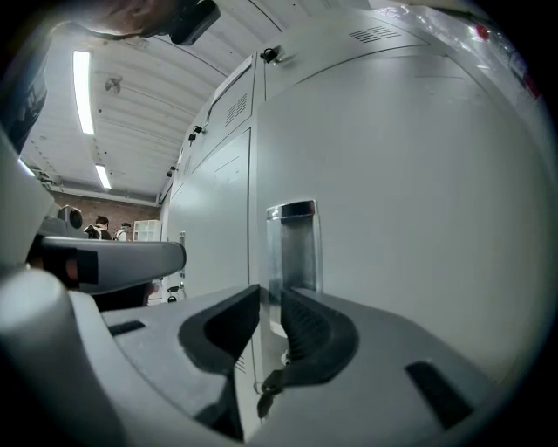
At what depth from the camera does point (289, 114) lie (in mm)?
134

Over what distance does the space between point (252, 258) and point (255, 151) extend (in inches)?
5.27

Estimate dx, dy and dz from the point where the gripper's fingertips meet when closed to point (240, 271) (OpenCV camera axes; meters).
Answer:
(-0.033, 0.007, 0.045)

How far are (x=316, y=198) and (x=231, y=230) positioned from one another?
0.373ft

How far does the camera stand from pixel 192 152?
380 mm

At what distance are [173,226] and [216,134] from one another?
0.360m

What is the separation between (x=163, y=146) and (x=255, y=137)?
277.5cm

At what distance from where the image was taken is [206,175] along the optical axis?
25.3 cm

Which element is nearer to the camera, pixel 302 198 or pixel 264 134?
pixel 302 198

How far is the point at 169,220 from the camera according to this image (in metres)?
0.476

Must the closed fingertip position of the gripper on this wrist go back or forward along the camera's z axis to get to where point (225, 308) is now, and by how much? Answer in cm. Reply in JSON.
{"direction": "back", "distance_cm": 4.1}

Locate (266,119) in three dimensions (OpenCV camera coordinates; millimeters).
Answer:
(-9, -137, 149)

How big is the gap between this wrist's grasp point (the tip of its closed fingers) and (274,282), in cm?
0.8

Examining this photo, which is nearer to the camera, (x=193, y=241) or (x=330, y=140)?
(x=330, y=140)

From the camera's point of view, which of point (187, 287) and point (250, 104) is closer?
point (250, 104)

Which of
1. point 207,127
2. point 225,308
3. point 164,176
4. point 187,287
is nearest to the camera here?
point 225,308

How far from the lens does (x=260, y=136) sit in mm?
151

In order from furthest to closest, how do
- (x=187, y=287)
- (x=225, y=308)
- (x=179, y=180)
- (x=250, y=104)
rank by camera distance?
(x=179, y=180) → (x=187, y=287) → (x=250, y=104) → (x=225, y=308)

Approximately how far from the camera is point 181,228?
32.4 cm

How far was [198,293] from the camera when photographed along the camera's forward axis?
0.213 metres

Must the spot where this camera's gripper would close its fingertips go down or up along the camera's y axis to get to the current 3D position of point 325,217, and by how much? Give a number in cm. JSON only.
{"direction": "up", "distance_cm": 5.6}

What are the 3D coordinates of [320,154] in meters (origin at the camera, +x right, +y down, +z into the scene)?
(0.045, -0.065, 0.114)

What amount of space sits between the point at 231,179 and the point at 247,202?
0.189 ft

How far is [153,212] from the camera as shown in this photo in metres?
3.527

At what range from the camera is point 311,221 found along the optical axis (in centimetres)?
11.0

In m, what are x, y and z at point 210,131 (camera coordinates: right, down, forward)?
(-0.168, -0.243, 0.293)

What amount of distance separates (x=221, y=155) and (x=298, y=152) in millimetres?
166
